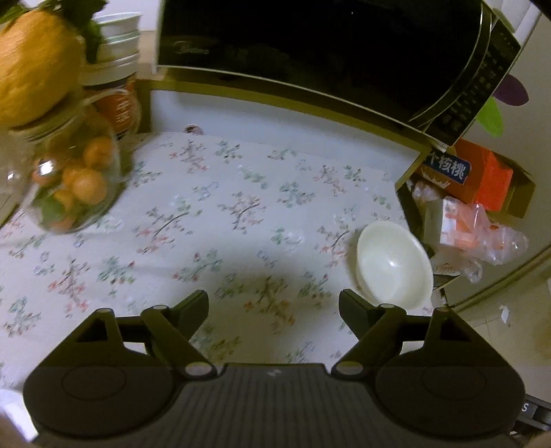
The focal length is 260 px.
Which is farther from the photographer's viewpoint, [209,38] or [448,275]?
[448,275]

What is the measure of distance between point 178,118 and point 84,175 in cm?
18.0

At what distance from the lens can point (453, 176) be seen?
0.478 meters

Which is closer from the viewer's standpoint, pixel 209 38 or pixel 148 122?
pixel 209 38

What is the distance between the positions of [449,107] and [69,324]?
523mm

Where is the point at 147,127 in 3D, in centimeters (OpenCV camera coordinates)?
(-19.2, -16.1, 33.0)

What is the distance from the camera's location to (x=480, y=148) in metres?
0.386

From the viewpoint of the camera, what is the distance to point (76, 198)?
0.197 metres

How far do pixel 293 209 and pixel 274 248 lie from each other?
0.214 feet

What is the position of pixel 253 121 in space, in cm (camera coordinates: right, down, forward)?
(-2.9, -16.5, 35.0)

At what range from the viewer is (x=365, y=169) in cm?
40.7

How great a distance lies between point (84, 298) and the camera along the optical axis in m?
0.186

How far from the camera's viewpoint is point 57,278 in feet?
0.600

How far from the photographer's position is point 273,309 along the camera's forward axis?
24.1 cm

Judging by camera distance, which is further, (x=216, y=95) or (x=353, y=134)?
(x=353, y=134)

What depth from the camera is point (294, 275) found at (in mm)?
268

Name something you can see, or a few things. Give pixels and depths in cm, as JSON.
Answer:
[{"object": "white bowl", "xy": [394, 264], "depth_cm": 31.0}, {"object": "flowered tablecloth", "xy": [214, 193], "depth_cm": 29.5}, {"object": "tin", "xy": [121, 107], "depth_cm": 24.0}, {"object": "black microwave", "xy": [310, 45], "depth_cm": 21.6}]

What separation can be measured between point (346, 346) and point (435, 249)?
0.372 meters
